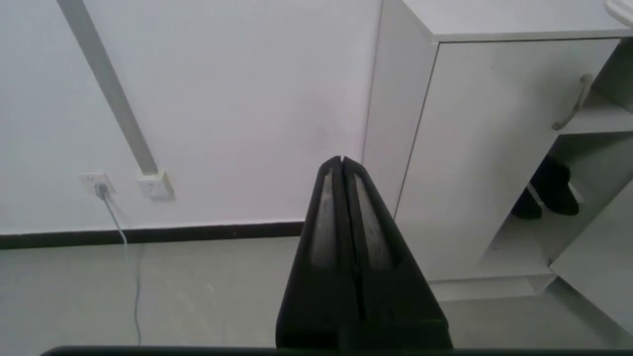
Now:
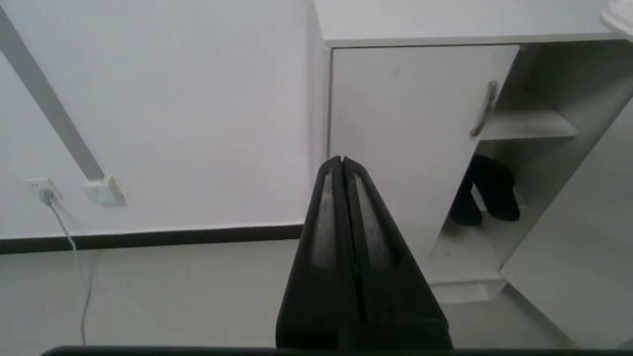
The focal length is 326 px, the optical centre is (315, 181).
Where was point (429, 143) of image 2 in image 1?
[510, 138]
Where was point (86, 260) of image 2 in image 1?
[134, 253]
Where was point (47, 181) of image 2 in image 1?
[103, 175]
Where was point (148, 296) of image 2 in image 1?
[197, 288]
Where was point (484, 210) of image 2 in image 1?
[542, 204]
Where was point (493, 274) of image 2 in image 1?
[542, 269]
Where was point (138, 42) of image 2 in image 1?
[209, 38]
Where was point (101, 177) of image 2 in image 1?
[155, 171]
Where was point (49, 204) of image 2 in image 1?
[103, 198]
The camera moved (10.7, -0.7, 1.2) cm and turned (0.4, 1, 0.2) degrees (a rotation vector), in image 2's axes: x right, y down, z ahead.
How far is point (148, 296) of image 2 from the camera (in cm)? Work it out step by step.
Same point in image 1: (197, 288)
Lens distortion: small
Without the rotation = (197, 288) rotated by (-0.4, -1, -0.2) degrees = (191, 292)
Disparity in x = 191 - 148 = 43 px
Pixels from centre = 191 - 315 = -124 px
Depth = (focal length · move right - pixels from centre · move ahead) / disparity = (326 · 10.7 - (-124) · 1.2) / 43 = (3488.2 - (-148.8)) / 43 = 3637 / 43 = 84.6 cm
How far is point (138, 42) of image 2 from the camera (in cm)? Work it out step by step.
Same point in image 1: (209, 38)
Lens distortion: small
Without the rotation = (209, 38) rotated by (-0.4, -1, -0.2) degrees = (203, 40)
Disparity in x = 203 - 138 = 65 px
Pixels from centre = 203 - 315 = -112 px
Depth = (focal length · move right - pixels from centre · move ahead) / disparity = (326 · 10.7 - (-112) · 1.2) / 65 = (3488.2 - (-134.4)) / 65 = 3622.6 / 65 = 55.7 cm
